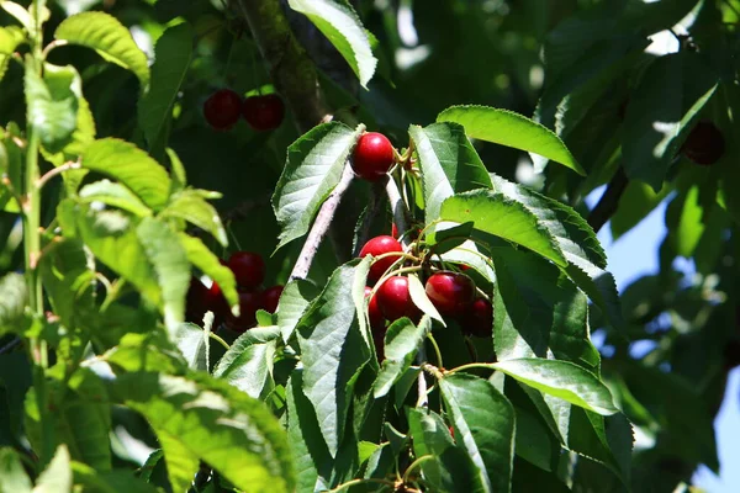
Operator: Is the twig at (x=321, y=226) more than 1.9 cm in width? (Y/N)
Robot: N
Operator: Is the cherry at (x=450, y=292) more than 1 cm in width? (Y/N)
Robot: Y
Operator: Is the cluster of cherries at (x=246, y=290) more than 10 cm in width? (Y/N)
Robot: N
